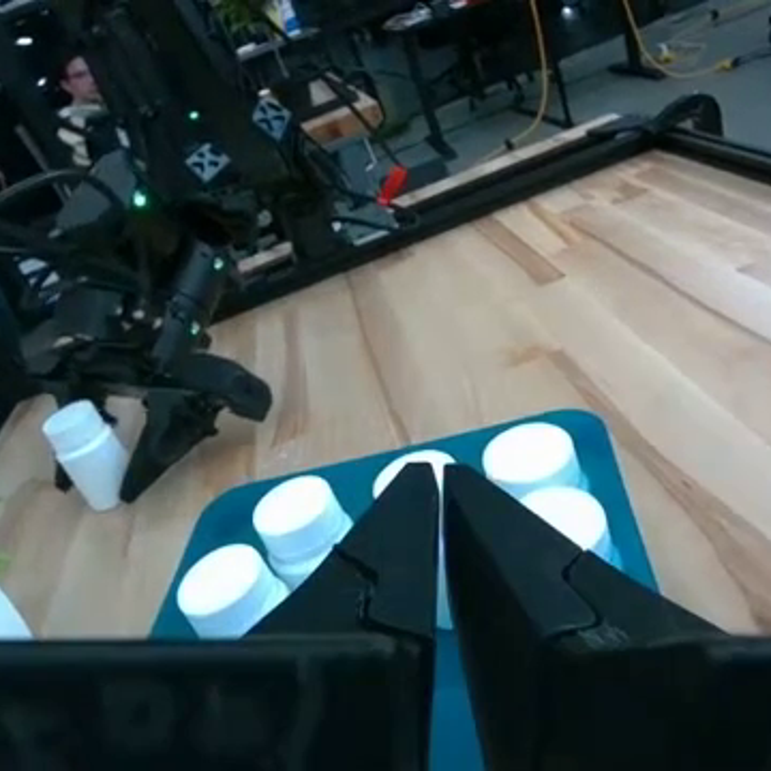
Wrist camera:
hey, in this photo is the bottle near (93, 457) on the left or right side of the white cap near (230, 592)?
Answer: Left
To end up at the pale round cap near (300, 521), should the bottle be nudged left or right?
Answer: Right
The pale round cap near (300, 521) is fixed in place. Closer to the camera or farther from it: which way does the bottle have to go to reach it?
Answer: Closer
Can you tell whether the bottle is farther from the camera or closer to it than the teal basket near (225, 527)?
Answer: Farther
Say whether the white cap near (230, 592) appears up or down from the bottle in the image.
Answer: Down
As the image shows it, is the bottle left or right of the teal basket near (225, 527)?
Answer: Left
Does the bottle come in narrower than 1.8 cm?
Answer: No
